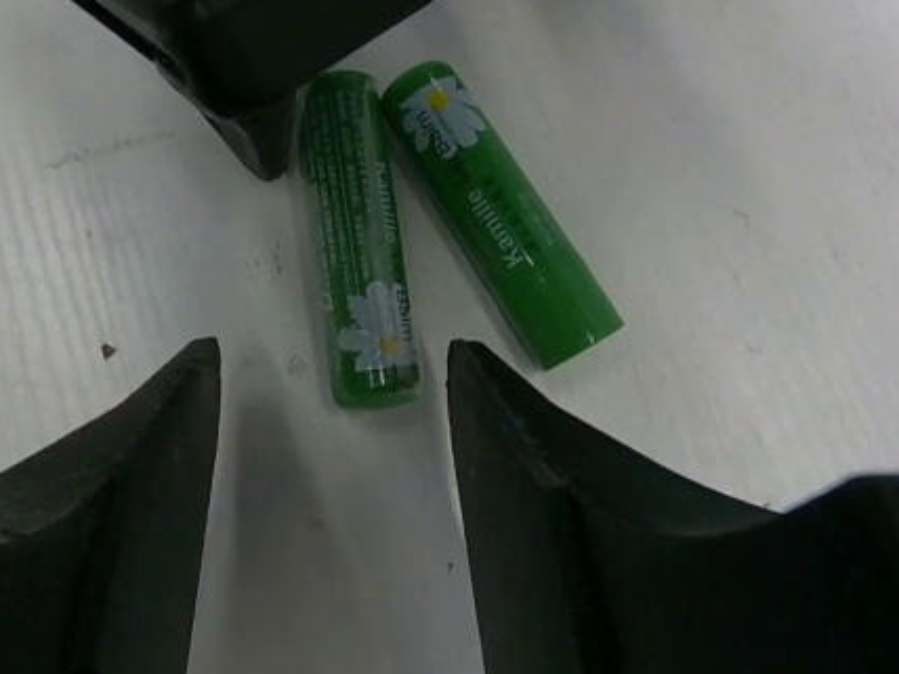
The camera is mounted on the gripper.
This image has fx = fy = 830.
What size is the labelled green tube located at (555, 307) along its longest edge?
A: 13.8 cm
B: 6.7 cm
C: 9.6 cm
B: 6.7 cm
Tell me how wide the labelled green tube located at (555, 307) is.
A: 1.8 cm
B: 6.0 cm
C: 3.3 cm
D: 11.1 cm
A: 1.8 cm
